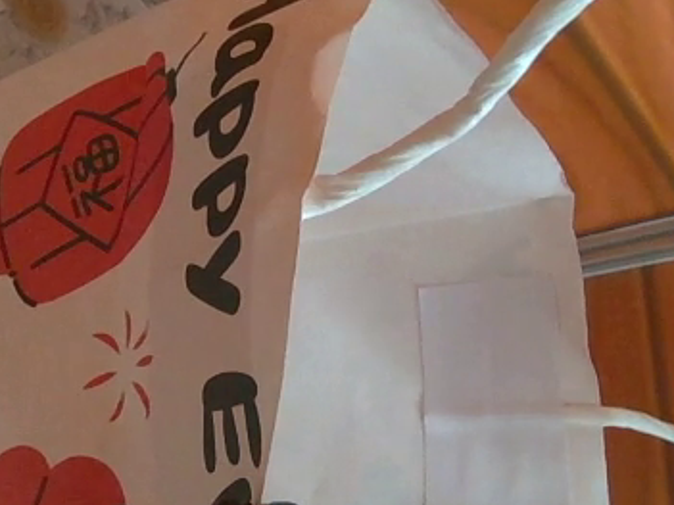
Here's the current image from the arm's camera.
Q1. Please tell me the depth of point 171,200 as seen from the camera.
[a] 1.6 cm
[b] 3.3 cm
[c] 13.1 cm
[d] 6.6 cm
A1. [c] 13.1 cm

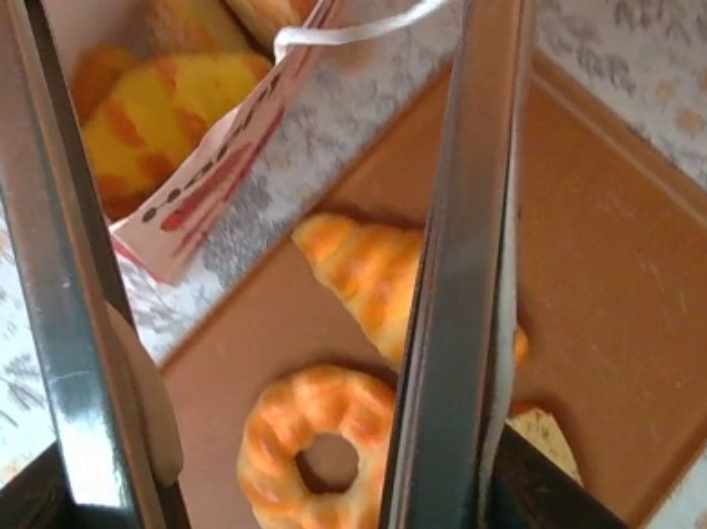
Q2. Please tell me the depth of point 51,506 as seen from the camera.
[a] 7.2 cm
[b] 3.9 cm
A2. [a] 7.2 cm

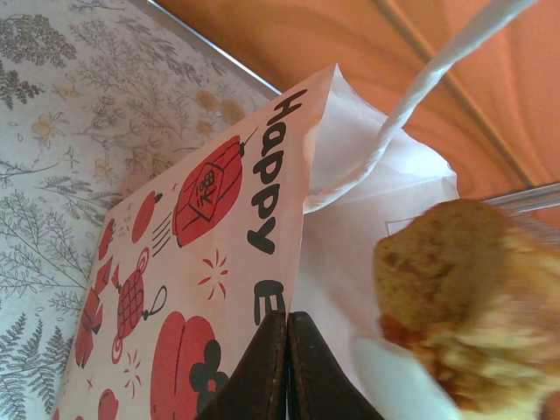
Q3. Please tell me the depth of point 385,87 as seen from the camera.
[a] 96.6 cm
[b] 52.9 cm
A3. [b] 52.9 cm

